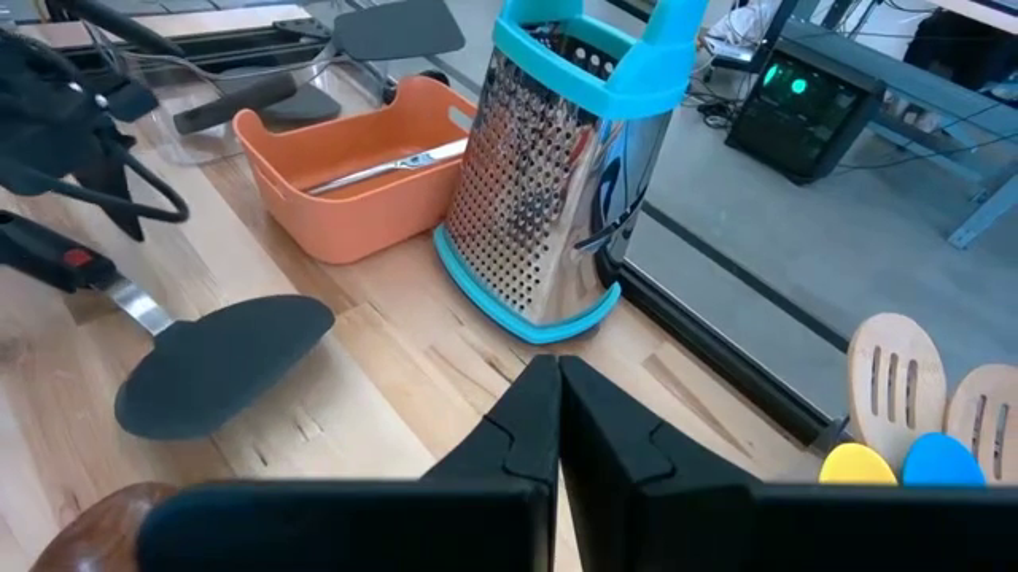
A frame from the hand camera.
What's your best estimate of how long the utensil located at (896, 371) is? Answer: About 3 inches
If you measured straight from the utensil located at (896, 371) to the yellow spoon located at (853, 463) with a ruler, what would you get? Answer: About 3 inches
